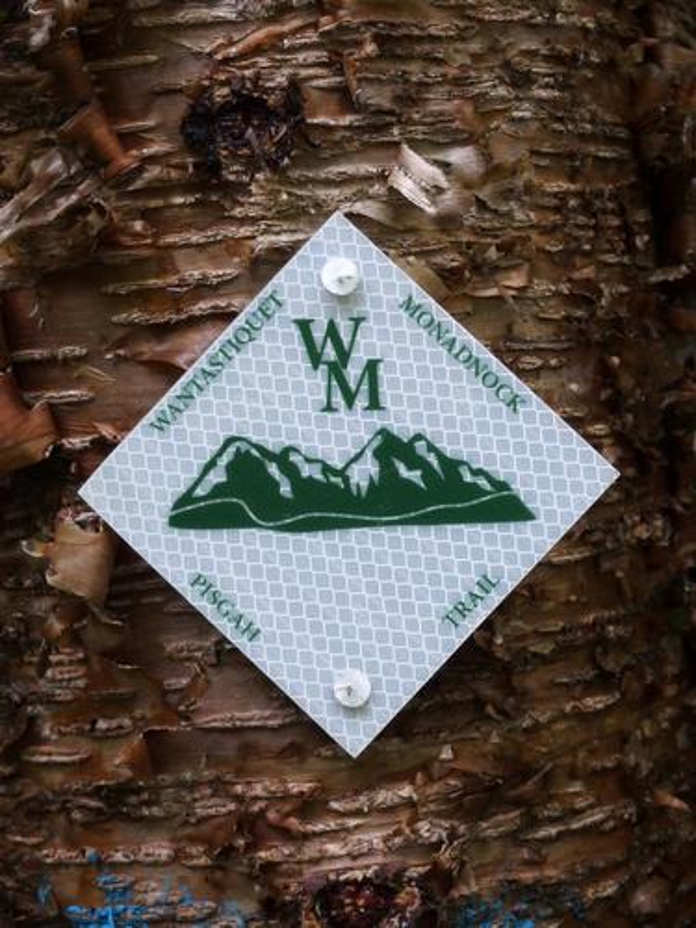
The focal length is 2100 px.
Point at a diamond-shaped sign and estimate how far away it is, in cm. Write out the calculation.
Location: (346, 485)
Endpoints: (320, 722), (375, 247)
Size in the image = √((375 − 320)² + (722 − 247)²) = 478 px
Physical size ≈ 11.3 cm
Depth = focal length × physical size / size in the image = 2100 × 11.3 / 478 = 49.6 cm
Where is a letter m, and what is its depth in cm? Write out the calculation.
Location: (346, 386)
Endpoints: (327, 388), (377, 381)
Size in the image = √((377 − 327)² + (388 − 381)²) = 50 px
Physical size ≈ 1.2 cm
Depth = focal length × physical size / size in the image = 2100 × 1.2 / 50 = 50.4 cm
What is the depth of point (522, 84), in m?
0.515
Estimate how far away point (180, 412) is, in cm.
49.5
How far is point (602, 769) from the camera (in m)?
0.520
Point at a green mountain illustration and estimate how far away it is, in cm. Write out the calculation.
Location: (344, 489)
Endpoints: (177, 500), (511, 489)
Size in the image = √((511 − 177)² + (500 − 489)²) = 334 px
Physical size ≈ 7.9 cm
Depth = focal length × physical size / size in the image = 2100 × 7.9 / 334 = 49.7 cm
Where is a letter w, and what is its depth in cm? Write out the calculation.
Location: (329, 340)
Endpoints: (305, 342), (355, 340)
Size in the image = √((355 − 305)² + (342 − 340)²) = 50 px
Physical size ≈ 1.2 cm
Depth = focal length × physical size / size in the image = 2100 × 1.2 / 50 = 50.4 cm
